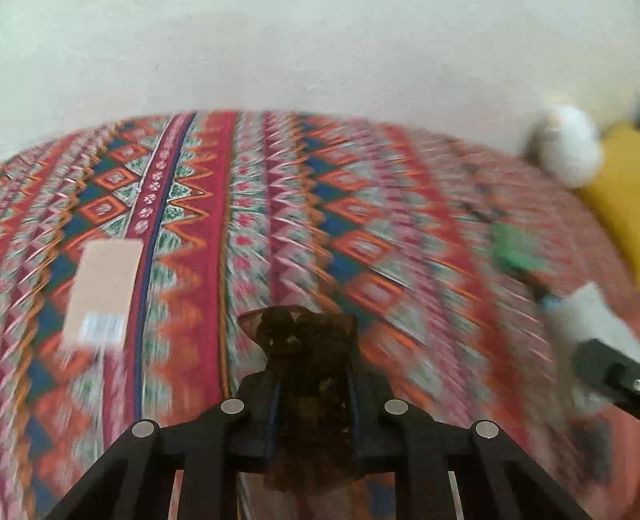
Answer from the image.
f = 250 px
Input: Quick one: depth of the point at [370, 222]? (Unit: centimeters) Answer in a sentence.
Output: Relative to the camera, the point at [370, 222] sits at a depth of 18.2 cm.
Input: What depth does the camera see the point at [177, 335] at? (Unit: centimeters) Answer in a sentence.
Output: In this image, the depth of the point at [177, 335] is roughly 11.0 cm.
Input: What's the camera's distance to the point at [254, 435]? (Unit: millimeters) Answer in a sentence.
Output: The depth of the point at [254, 435] is 65 mm.
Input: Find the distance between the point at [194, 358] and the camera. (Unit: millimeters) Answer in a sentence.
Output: Relative to the camera, the point at [194, 358] sits at a depth of 106 mm.
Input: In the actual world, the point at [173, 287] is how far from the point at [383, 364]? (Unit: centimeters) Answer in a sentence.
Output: In the real scene, the point at [173, 287] and the point at [383, 364] are separated by 12.1 cm, point to point.
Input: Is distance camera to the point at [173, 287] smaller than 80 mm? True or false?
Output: false
